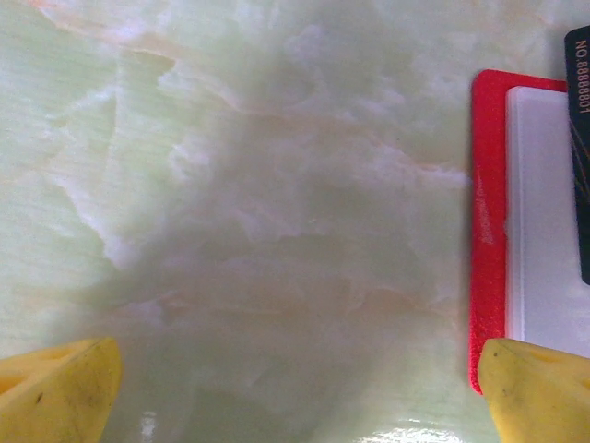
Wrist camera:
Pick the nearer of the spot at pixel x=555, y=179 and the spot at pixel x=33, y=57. The spot at pixel x=33, y=57.
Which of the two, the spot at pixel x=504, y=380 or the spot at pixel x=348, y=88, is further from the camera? The spot at pixel x=348, y=88.
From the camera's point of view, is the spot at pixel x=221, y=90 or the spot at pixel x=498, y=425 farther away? The spot at pixel x=221, y=90.
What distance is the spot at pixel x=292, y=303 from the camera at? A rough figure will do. 109 mm.
